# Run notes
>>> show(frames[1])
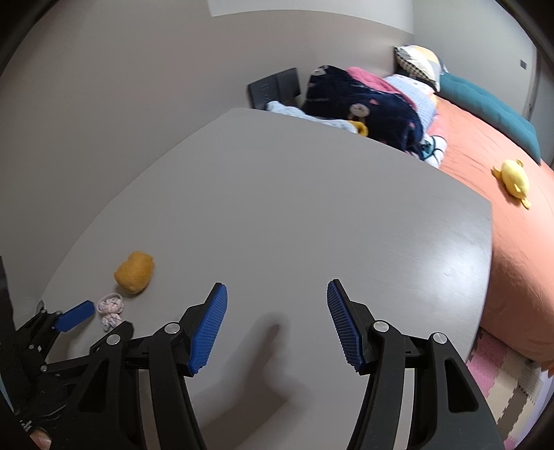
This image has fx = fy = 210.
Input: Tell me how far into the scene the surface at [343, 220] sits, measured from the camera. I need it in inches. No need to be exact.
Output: 8
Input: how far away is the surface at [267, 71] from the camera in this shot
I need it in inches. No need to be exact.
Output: 16
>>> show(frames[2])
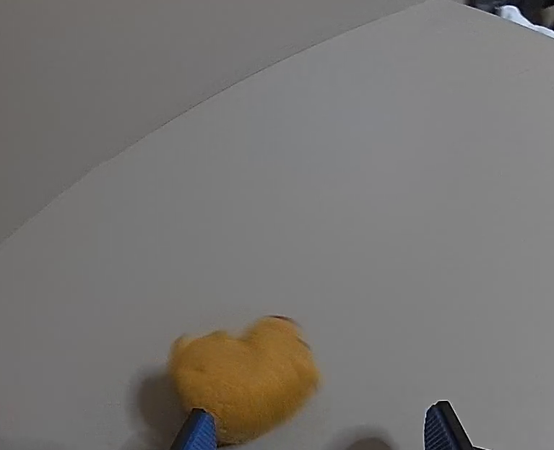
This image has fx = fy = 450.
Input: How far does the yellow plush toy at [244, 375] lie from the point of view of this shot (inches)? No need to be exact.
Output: 5
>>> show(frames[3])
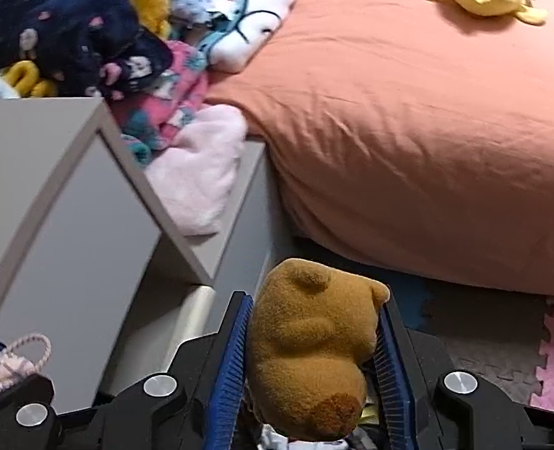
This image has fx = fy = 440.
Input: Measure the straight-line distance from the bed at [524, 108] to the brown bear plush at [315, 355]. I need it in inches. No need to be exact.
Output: 27
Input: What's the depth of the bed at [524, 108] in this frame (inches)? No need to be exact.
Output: 24
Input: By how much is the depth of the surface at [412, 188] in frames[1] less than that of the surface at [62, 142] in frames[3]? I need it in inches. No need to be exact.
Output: 4
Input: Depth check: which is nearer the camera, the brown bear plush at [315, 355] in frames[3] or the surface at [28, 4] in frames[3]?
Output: brown bear plush at [315, 355] in frames[3]
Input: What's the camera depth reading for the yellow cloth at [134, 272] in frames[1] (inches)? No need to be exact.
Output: 7
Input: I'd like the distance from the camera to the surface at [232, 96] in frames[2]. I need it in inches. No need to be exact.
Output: 11
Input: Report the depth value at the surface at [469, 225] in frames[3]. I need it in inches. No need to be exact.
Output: 28
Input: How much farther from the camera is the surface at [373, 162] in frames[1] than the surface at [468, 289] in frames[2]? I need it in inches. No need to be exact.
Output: 3
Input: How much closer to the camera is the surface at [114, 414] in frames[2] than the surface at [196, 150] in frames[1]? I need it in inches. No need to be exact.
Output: 6
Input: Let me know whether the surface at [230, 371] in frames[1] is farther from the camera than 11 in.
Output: No
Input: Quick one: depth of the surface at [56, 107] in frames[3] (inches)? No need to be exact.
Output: 13
